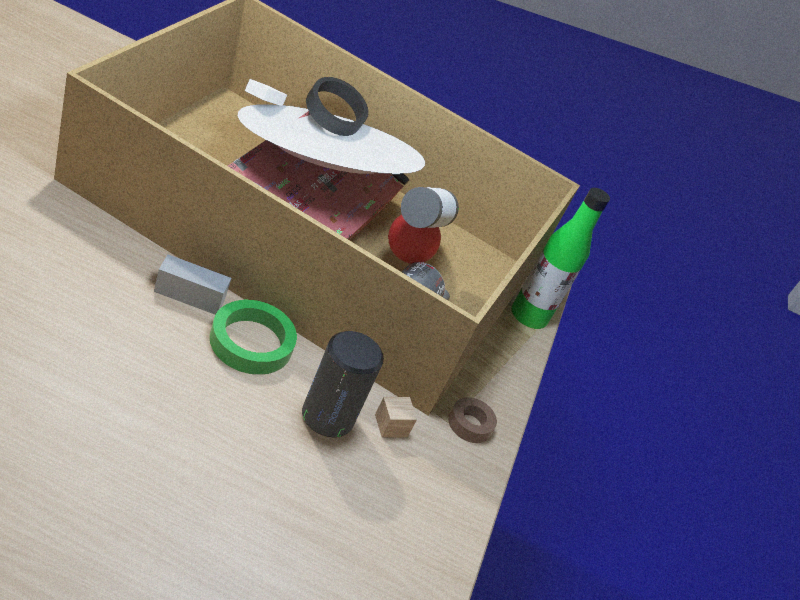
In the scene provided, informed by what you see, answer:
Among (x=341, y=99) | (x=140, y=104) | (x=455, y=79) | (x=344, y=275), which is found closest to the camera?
(x=344, y=275)

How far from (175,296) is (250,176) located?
0.641ft

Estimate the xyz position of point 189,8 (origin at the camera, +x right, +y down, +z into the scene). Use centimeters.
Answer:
(-76.9, -106.4, 357.8)

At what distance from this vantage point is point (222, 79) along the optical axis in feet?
5.267

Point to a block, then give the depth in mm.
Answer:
(395,417), 1172 mm

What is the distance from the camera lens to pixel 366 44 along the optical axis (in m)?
3.826

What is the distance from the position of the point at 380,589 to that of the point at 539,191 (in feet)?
2.206

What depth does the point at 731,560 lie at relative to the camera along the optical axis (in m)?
2.484

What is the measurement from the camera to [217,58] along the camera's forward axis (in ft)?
5.080

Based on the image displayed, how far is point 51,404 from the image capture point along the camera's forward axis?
3.502 ft

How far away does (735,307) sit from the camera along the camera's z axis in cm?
333.8

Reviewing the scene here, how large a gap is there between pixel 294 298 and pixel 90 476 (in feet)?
1.133

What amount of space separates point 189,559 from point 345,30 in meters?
3.154

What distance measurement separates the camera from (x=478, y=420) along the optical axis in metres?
1.263

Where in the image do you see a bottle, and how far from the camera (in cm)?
[559,264], 135.7 cm

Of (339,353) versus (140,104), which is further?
(140,104)

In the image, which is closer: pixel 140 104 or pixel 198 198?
pixel 198 198

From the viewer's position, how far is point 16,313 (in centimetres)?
114.2

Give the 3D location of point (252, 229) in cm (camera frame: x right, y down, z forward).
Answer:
(-18.3, -8.7, 121.4)
